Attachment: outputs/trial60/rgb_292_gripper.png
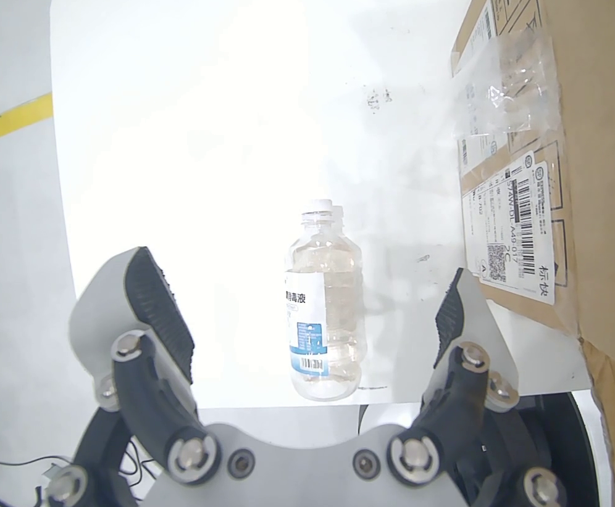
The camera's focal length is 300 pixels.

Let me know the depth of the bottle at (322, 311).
About 25.1 cm.
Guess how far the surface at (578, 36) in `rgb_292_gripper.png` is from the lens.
About 10.3 cm.
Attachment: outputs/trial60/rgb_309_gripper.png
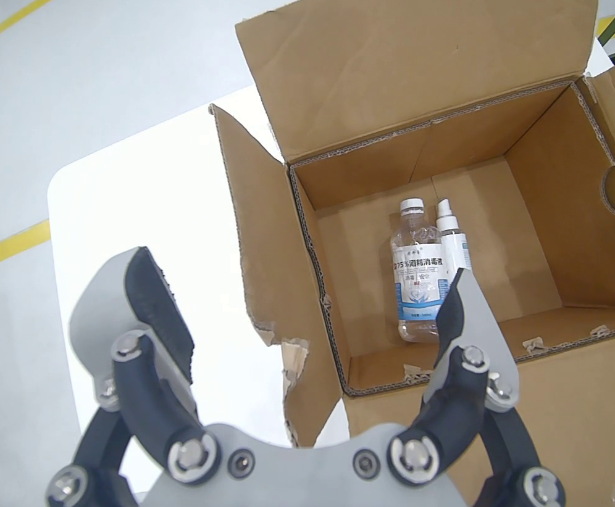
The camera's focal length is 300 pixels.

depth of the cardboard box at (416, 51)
About 24.7 cm.
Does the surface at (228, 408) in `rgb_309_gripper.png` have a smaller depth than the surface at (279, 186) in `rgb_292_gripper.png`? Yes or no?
No.
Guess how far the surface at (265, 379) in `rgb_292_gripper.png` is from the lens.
About 33.2 cm.
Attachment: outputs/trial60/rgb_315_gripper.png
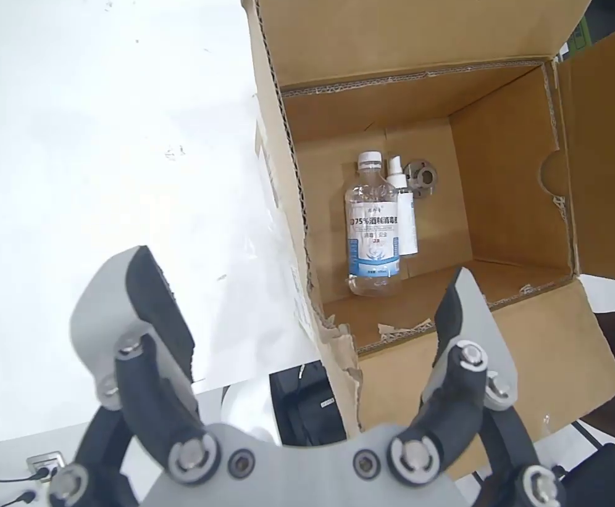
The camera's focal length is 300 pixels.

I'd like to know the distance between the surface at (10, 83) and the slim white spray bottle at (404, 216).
About 49.4 cm.
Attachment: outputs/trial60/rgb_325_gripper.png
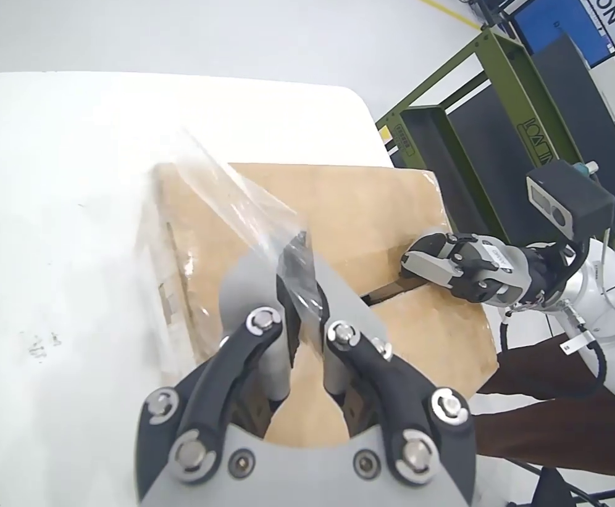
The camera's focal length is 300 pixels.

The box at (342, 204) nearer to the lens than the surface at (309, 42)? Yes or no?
Yes.
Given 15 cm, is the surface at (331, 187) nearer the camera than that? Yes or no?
No.
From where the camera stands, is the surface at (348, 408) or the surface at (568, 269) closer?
The surface at (348, 408).
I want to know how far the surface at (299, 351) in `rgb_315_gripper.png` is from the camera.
About 42.1 cm.
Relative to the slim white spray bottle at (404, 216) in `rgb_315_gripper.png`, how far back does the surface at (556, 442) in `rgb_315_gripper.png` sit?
About 96.3 cm.
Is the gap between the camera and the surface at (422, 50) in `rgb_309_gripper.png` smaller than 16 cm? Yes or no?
No.
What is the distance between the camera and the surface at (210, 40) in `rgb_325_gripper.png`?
About 121.4 cm.
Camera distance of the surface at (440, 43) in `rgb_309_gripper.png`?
About 24.5 cm.
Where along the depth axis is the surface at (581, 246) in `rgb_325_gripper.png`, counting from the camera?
About 25.3 cm.
